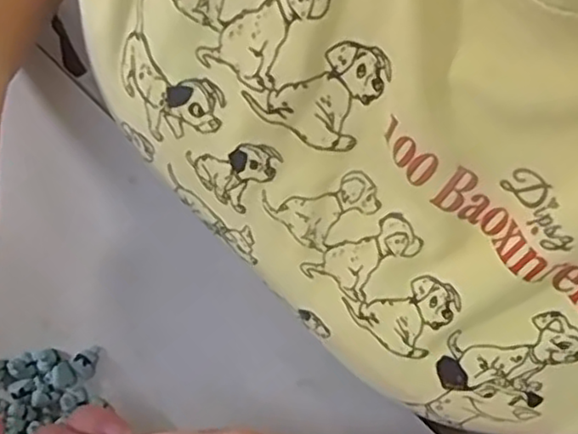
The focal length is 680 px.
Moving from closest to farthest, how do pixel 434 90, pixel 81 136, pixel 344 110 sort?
1. pixel 434 90
2. pixel 344 110
3. pixel 81 136

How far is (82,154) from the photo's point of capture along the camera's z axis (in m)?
0.33

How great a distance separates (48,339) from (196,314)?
0.07 metres

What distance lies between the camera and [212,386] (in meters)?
0.31

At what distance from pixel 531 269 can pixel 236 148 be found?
107mm

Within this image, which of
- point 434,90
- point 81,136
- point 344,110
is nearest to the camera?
point 434,90

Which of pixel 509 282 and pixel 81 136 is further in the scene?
pixel 81 136

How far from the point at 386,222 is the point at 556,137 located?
63 mm

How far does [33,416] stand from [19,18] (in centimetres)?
17.1

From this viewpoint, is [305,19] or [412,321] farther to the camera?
[412,321]

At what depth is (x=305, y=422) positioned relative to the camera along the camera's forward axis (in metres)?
0.30

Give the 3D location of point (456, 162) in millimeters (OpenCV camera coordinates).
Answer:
(49, -15, 203)

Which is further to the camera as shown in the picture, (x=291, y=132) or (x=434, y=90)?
(x=291, y=132)

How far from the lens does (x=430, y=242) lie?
22.4cm

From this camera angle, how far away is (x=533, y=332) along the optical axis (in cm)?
21.4

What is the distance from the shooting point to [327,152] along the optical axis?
0.765 ft

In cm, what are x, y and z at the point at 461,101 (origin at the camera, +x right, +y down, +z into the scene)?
(4.8, -3.1, 19.4)

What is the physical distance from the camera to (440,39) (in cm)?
18.8

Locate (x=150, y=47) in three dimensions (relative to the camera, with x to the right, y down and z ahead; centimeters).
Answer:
(-4.9, -5.9, 24.2)

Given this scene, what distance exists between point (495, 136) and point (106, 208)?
0.665ft

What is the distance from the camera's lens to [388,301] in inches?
9.41

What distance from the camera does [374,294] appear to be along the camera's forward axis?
241 millimetres

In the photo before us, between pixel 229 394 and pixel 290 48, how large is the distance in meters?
0.17
